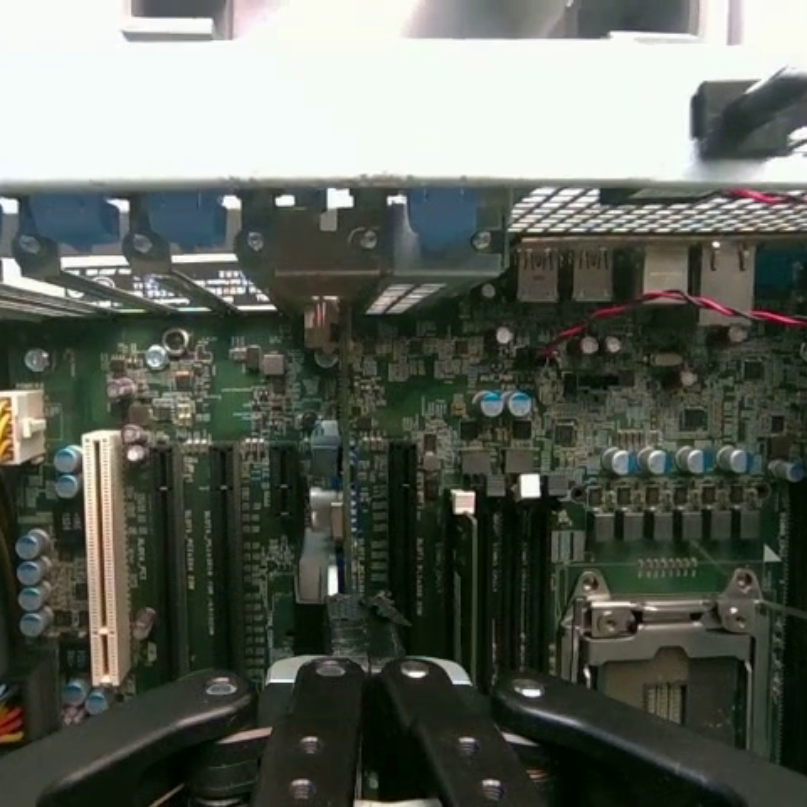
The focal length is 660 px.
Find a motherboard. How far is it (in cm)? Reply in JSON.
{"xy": [538, 496], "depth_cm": 21.5}
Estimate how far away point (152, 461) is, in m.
0.227
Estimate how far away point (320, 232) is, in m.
0.117
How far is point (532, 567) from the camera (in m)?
0.233
